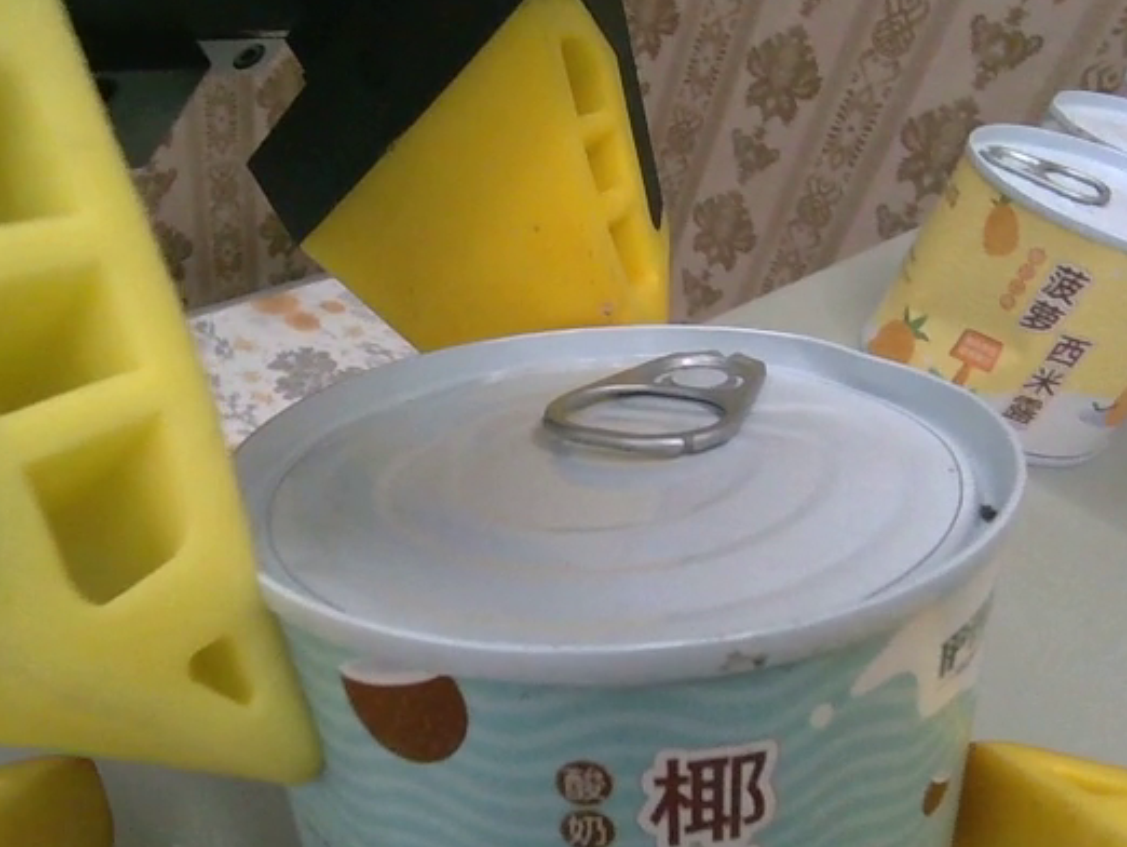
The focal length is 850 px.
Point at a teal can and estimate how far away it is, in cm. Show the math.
Pixel: (631, 599)
Opposite edges: (294, 657), (979, 657)
Apparent size = 979 - 294 = 685 px
True size ~ 5.5 cm
Distance = focal length * true size / apparent size = 850 * 5.5 / 685 = 6.8 cm
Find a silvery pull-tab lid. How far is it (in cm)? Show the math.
Pixel: (717, 383)
Opposite edges: (544, 412), (755, 399)
Apparent size = sqrt((755 - 544)**2 + (412 - 399)**2) = 211 px
True size ~ 2.3 cm
Distance = focal length * true size / apparent size = 850 * 2.3 / 211 = 9.3 cm
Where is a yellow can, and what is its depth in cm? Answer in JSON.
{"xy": [1043, 292], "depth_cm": 20.0}
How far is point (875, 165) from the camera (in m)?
0.636
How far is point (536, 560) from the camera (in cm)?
7.0
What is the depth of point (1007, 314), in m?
0.208
